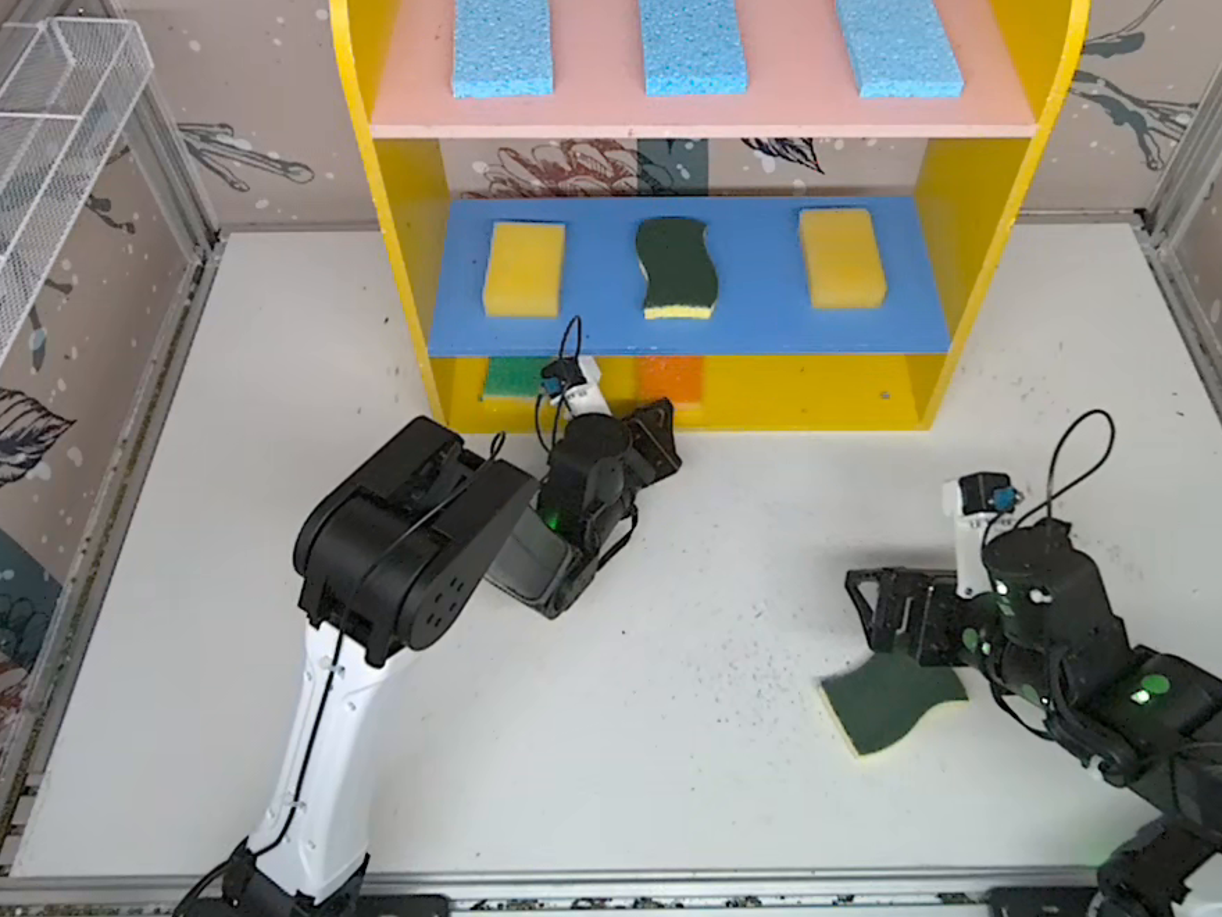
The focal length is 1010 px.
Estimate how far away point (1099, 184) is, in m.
1.218
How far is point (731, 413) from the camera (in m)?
1.040
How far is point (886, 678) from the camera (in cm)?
86.4
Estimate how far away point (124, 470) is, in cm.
107.9
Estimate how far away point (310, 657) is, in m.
0.601
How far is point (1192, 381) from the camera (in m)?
1.094
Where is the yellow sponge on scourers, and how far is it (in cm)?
(844, 263), 97.7 cm
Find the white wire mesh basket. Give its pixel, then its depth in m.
(38, 125), 0.890 m
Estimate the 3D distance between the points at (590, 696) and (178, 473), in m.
0.483
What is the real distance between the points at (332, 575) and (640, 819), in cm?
38.8
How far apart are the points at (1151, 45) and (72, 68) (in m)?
1.093
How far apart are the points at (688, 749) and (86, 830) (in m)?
0.489
